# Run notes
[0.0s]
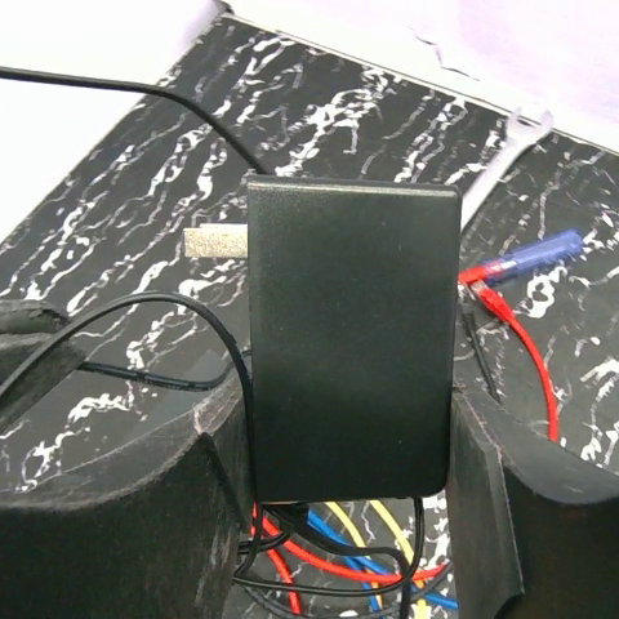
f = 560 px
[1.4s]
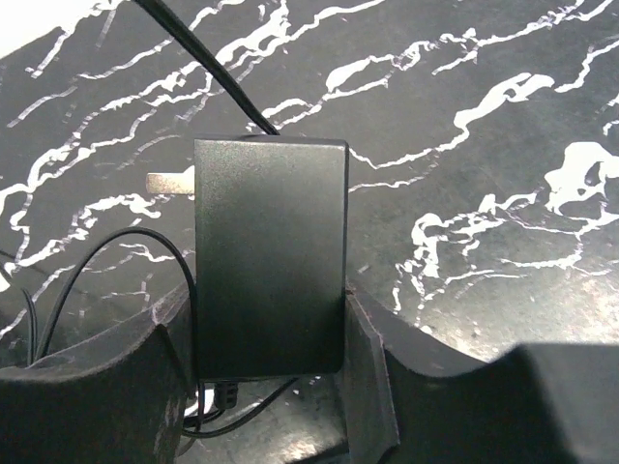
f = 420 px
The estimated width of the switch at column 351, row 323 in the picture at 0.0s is 43 mm.
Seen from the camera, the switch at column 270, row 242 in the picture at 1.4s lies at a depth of 120 mm.
